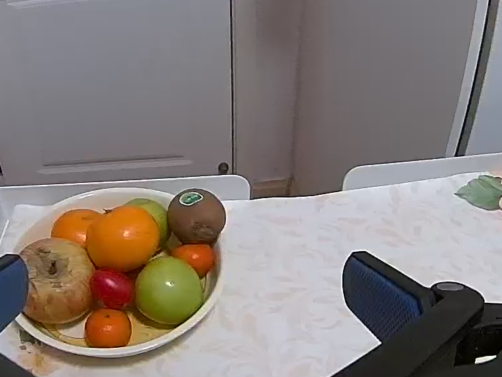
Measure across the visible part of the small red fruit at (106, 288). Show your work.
True size: about 3.4 cm
Opposite edges: (91, 286), (134, 293)
Apparent size = sqrt((134 - 91)^2 + (293 - 286)^2) = 44 px
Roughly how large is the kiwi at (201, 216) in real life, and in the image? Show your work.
True size: about 4.9 cm
Opposite edges: (167, 216), (225, 216)
Apparent size = 225 - 167 = 58 px
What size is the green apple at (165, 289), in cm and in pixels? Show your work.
True size: about 5.3 cm
Opposite edges: (144, 267), (191, 315)
Apparent size = sqrt((191 - 144)^2 + (315 - 267)^2) = 67 px
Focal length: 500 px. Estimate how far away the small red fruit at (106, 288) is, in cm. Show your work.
Distance = focal length * true size / apparent size = 500 * 3.4 / 44 = 38.6 cm
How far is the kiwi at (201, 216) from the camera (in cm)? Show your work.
Distance = focal length * true size / apparent size = 500 * 4.9 / 58 = 42.2 cm
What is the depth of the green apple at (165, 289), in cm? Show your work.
Distance = focal length * true size / apparent size = 500 * 5.3 / 67 = 39.6 cm
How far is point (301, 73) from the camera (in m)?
1.381
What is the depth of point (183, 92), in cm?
143.3
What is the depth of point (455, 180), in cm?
51.5
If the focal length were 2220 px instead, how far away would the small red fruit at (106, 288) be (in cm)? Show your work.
Distance = focal length * true size / apparent size = 2220 * 3.4 / 44 = 171.5 cm
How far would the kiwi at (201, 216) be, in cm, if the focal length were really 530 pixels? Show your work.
Distance = focal length * true size / apparent size = 530 * 4.9 / 58 = 44.8 cm
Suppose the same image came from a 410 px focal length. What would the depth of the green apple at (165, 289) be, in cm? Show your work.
Distance = focal length * true size / apparent size = 410 * 5.3 / 67 = 32.4 cm
